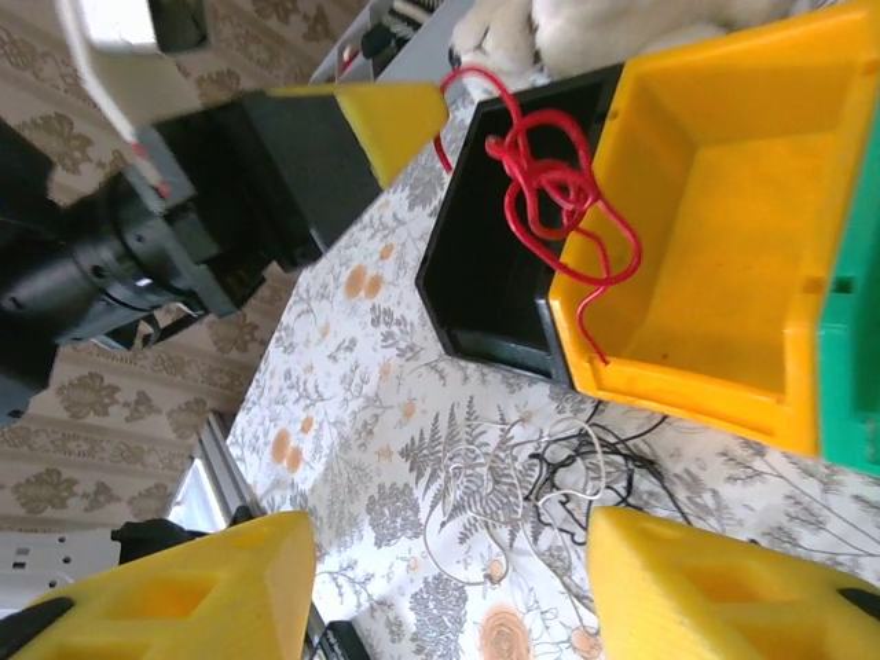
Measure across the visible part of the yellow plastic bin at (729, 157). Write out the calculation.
True size: about 17.8 cm
Opposite edges: (678, 414), (739, 33)
Size in pixels = sqrt((739 - 678)^2 + (414 - 33)^2) = 386 px
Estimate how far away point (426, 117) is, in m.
0.190
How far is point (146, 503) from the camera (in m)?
0.775
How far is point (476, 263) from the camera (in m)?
0.389
